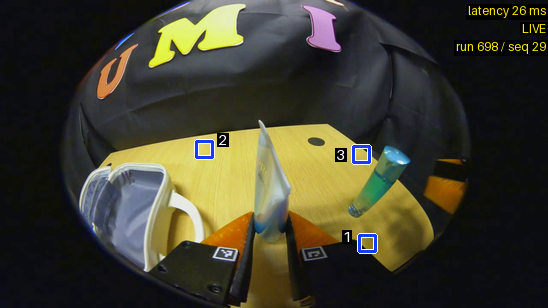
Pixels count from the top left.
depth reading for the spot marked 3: 35.1 cm.
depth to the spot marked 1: 13.5 cm.
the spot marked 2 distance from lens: 36.9 cm.
